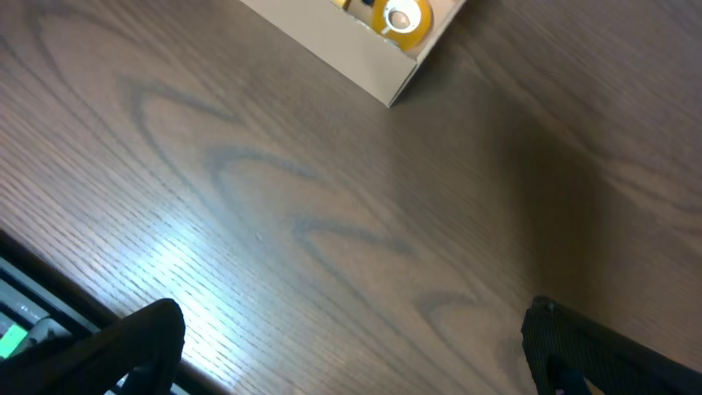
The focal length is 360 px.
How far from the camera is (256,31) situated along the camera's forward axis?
331 mm

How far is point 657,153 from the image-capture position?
1.195ft

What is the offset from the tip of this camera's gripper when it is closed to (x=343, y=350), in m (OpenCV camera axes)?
(-0.003, 0.106, 0.228)

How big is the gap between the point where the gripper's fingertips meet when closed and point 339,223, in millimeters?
234

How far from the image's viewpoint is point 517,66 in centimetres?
35.5

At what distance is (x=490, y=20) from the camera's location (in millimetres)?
355

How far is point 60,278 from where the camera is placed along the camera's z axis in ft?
0.99

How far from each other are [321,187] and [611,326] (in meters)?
0.32

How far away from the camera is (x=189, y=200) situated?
0.32 meters

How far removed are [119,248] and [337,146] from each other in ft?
0.70

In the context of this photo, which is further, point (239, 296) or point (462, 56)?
point (462, 56)

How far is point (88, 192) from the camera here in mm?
308

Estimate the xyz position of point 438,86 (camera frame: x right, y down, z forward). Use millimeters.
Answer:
(88, -107, 346)

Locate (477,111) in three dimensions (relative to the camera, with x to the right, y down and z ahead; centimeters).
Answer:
(12.7, -8.3, 34.8)

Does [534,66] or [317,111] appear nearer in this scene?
[317,111]

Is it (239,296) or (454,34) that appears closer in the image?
(239,296)

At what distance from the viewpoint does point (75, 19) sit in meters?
0.32

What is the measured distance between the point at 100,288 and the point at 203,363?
0.362 feet

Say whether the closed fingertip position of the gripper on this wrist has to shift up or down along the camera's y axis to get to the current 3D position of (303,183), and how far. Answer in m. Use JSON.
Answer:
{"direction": "up", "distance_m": 0.046}

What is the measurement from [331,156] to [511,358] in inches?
10.11

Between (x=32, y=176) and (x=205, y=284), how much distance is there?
0.17 meters

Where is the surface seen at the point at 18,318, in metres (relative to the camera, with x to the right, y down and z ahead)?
(-0.266, 0.099, 0.285)

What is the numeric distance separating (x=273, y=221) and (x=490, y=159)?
216mm

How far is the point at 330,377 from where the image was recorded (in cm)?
32.0

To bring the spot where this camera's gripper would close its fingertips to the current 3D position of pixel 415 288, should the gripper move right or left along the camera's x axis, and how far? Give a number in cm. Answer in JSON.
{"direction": "right", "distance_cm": 6.3}
